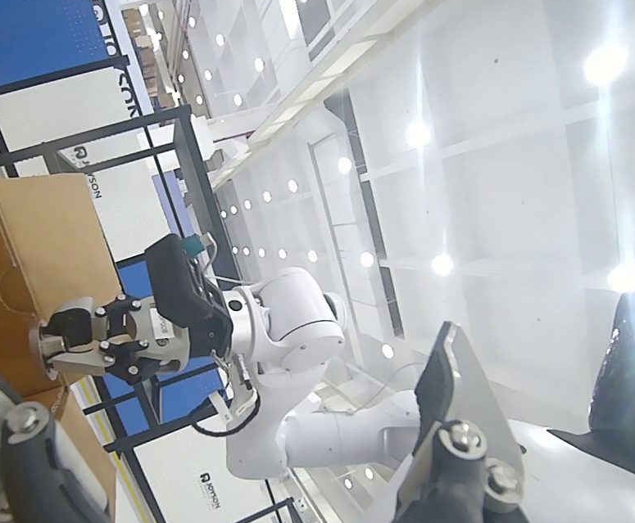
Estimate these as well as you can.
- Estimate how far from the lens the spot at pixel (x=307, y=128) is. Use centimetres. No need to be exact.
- Approx. 696 cm
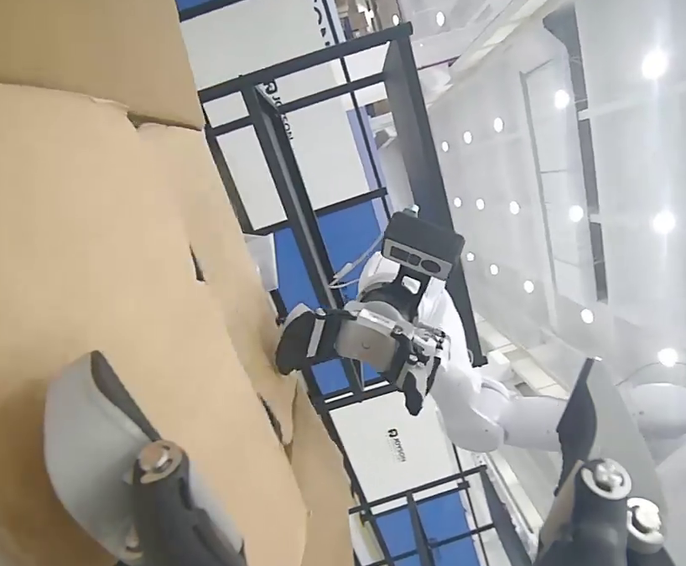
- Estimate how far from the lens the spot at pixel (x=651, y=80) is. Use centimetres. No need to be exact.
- Approx. 415 cm
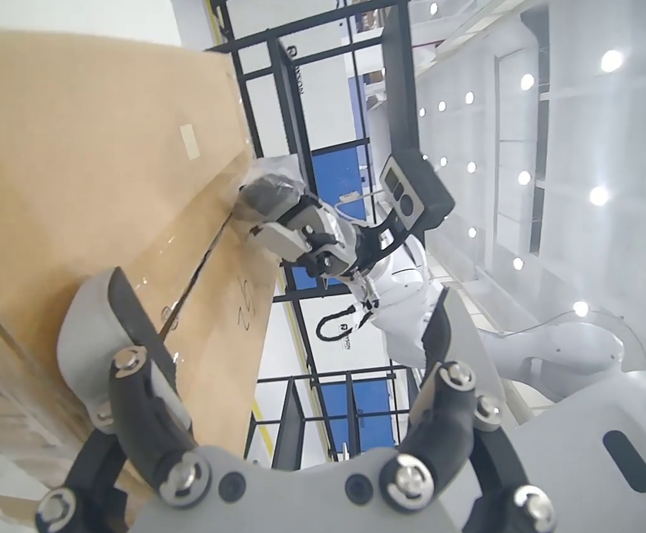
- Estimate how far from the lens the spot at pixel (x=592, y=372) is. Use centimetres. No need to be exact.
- Approx. 44 cm
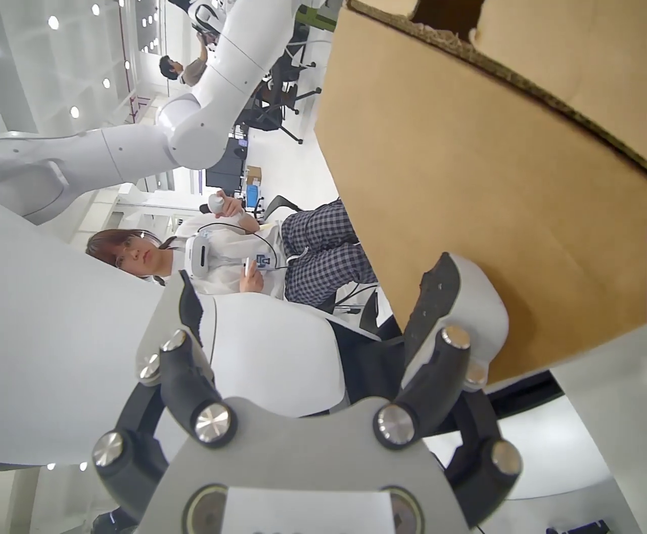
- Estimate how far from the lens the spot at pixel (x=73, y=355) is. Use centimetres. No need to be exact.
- Approx. 21 cm
